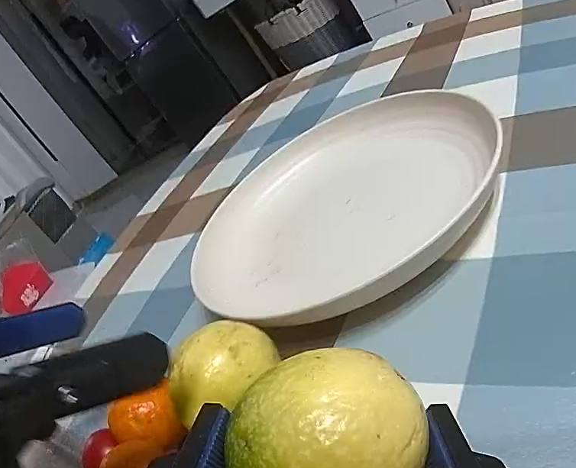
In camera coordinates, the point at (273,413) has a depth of 9.6 centimeters.
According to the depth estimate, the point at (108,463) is 16.9 centimeters from the camera.
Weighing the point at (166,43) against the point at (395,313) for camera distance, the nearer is the point at (395,313).
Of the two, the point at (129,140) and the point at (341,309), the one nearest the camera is the point at (341,309).
